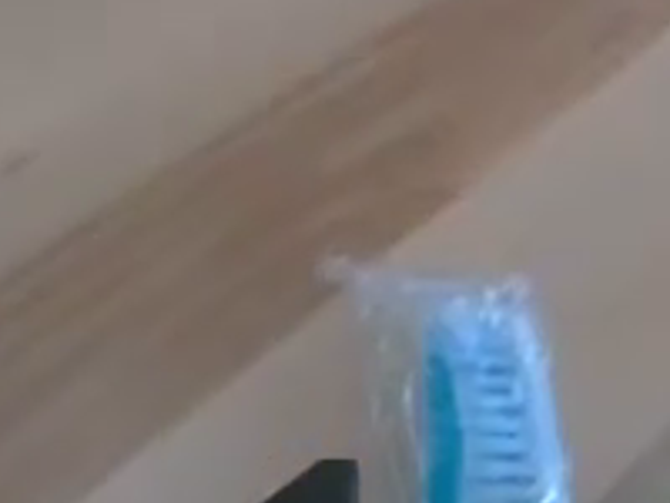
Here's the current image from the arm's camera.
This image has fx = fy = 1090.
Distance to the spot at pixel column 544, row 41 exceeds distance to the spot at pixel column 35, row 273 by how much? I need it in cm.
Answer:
2.2
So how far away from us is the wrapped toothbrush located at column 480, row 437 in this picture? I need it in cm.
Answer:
13.3
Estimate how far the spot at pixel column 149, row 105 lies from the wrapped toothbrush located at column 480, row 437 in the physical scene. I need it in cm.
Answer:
6.6
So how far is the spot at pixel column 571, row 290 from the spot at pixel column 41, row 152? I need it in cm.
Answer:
7.5
